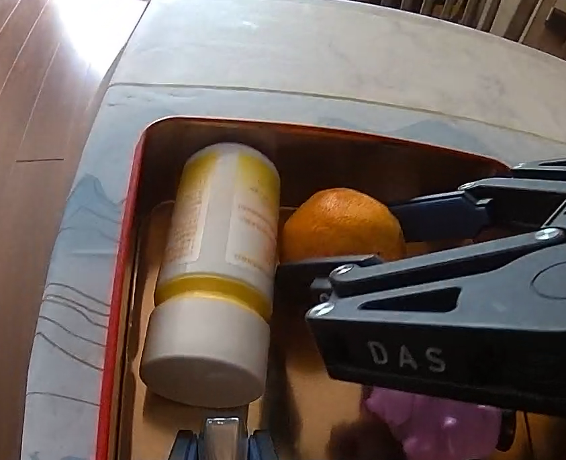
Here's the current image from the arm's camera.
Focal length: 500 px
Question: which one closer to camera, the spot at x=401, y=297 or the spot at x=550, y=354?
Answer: spot at x=550, y=354

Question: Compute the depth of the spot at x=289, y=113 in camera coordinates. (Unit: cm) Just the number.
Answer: 33.1

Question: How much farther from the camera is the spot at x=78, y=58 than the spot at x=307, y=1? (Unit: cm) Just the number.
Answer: 120.3

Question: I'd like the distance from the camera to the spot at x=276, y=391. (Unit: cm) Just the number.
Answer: 20.0

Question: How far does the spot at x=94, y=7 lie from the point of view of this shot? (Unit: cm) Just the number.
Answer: 195.5

